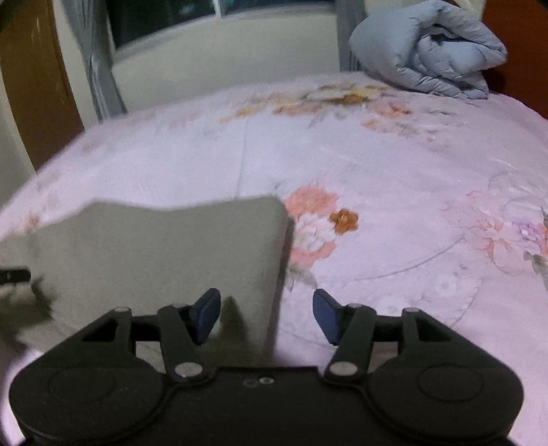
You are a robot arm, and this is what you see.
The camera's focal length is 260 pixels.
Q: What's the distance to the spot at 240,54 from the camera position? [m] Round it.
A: 1.40
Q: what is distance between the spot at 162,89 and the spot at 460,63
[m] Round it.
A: 1.67
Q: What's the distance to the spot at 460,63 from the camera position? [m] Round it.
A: 0.56
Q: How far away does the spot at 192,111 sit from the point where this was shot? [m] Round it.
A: 0.79
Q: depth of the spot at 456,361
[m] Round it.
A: 0.05
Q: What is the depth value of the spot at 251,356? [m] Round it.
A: 0.13
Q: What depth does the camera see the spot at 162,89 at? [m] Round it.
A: 1.49
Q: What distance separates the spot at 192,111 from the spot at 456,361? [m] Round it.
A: 0.91
